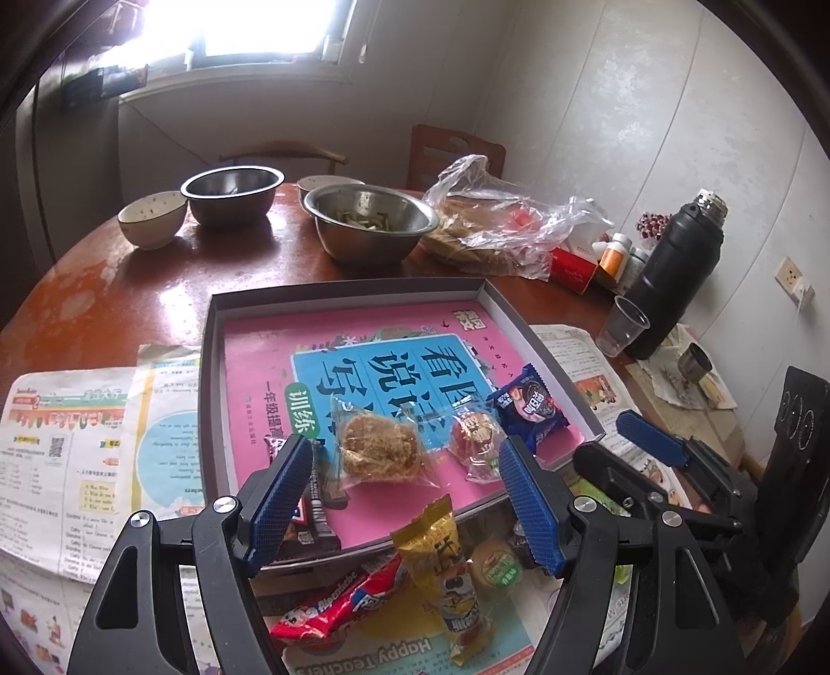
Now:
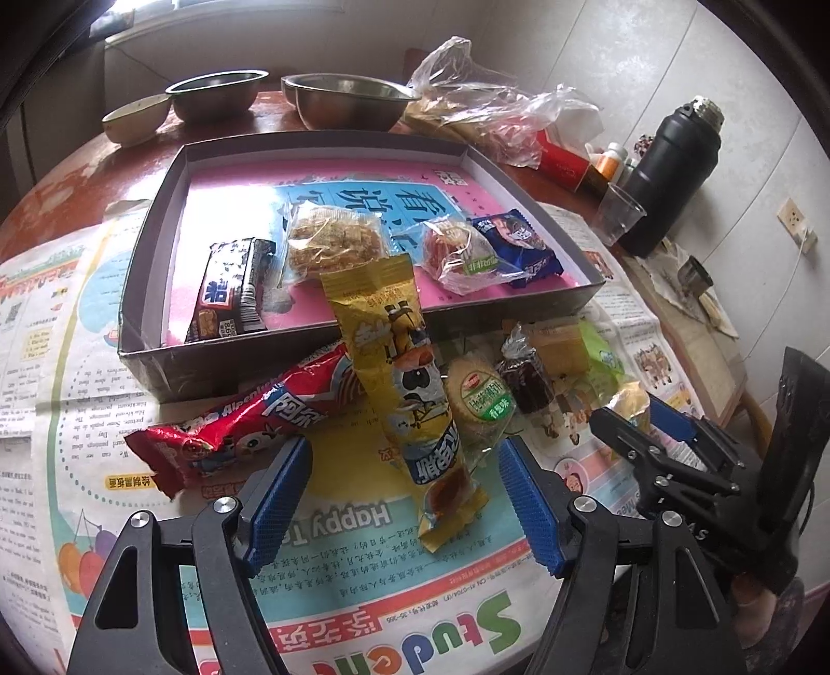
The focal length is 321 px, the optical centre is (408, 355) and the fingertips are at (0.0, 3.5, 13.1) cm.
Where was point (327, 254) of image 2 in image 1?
[377, 467]
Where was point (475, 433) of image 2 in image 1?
[490, 593]
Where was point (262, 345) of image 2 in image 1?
[341, 560]
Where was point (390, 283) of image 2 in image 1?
[436, 520]
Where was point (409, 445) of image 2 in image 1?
[447, 613]
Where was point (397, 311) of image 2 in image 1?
[443, 546]
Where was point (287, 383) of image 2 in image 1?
[365, 586]
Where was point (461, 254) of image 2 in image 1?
[485, 455]
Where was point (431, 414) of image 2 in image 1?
[463, 600]
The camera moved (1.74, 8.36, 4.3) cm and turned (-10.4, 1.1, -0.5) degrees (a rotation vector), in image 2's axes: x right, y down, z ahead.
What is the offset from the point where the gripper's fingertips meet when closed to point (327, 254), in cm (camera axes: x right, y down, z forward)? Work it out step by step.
Same point in image 1: (377, 467)
Lens distortion: too large to triangulate
Depth ≈ 15.3 cm
Right of the camera ≈ -4.1 cm
Down from the camera ≈ -5.1 cm
From the fingertips = (right, down, depth) − fingertips = (-4.1, -5.1, 15.3) − (0.0, 3.5, 13.1) = (-4.1, -8.6, 2.2) cm
Between the fingers? no
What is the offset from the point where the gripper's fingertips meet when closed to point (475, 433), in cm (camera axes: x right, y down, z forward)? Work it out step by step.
Same point in image 1: (490, 593)
Lens distortion: too large to triangulate
Depth ≈ 13.3 cm
Right of the camera = (x − centre x) × depth ÷ focal length = (475 − 408) × 13.3 ÷ 321 = 2.8 cm
Down from the camera = (y − centre y) × depth ÷ focal length = (433 − 355) × 13.3 ÷ 321 = 3.2 cm
From the fingertips = (right, down, depth) − fingertips = (2.8, 3.2, 13.3) − (0.0, 3.5, 13.1) = (2.8, -0.3, 0.2) cm
Between the fingers? maybe
